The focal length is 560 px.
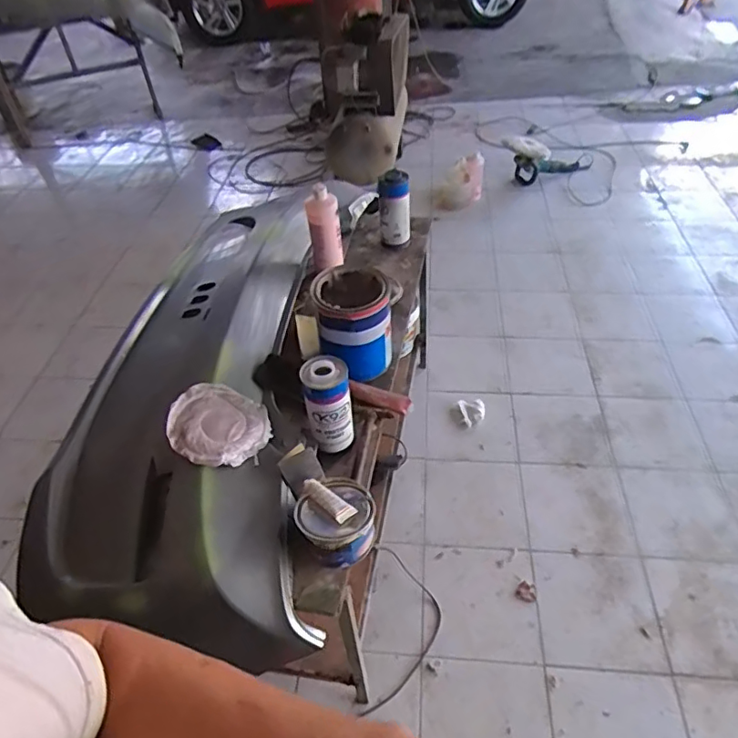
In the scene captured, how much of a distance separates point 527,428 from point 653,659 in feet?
2.36

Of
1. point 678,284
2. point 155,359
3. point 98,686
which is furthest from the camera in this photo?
point 678,284

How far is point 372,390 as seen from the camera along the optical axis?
1.16 meters

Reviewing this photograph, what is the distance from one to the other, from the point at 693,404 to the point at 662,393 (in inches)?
3.88

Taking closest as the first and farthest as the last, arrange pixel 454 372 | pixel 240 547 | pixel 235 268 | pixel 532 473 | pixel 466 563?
pixel 240 547 → pixel 235 268 → pixel 466 563 → pixel 532 473 → pixel 454 372

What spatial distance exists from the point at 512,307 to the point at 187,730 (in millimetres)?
2120

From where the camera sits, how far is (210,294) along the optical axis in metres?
1.41

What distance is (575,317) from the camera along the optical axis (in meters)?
2.17

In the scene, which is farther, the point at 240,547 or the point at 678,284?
the point at 678,284

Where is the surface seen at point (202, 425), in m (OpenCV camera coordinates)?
(-0.296, 0.101, 0.992)

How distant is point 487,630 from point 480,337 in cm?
110.1

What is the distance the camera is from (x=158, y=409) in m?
1.10

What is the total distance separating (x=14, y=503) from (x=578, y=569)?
172.2 centimetres

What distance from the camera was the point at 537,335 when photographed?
6.987 feet

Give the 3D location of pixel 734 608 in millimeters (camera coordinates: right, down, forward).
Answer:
(923, 604, 1404)

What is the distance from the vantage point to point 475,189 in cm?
280.1

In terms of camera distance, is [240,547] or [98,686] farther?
[240,547]

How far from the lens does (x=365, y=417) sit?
1.14m

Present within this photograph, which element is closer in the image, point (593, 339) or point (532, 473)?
point (532, 473)

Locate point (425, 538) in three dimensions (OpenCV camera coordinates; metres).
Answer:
(0.164, 0.490, 1.604)

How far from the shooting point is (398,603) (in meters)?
1.46

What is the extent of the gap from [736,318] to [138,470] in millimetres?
2208

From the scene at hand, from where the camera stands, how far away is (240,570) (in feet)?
2.94
